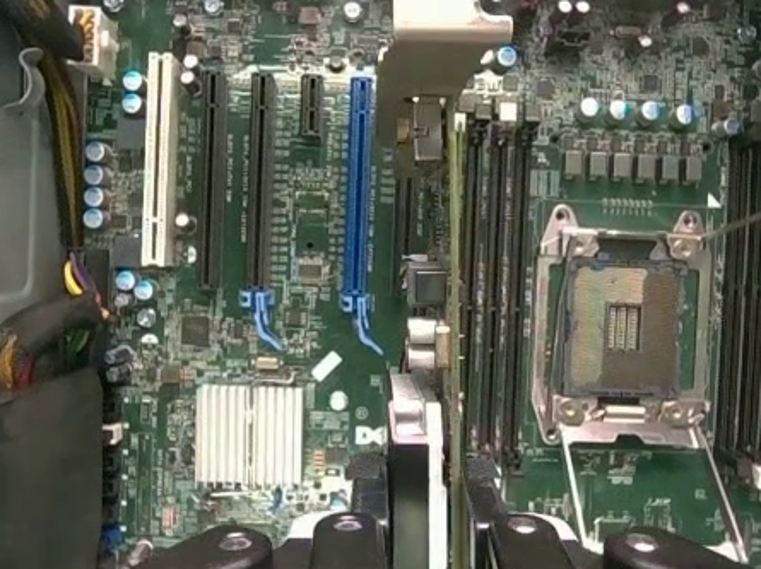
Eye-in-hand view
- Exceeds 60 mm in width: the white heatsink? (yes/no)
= No
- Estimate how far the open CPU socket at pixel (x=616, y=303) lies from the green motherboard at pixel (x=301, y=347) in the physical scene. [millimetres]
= 136
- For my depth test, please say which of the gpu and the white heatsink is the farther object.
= white heatsink
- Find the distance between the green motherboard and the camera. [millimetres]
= 286
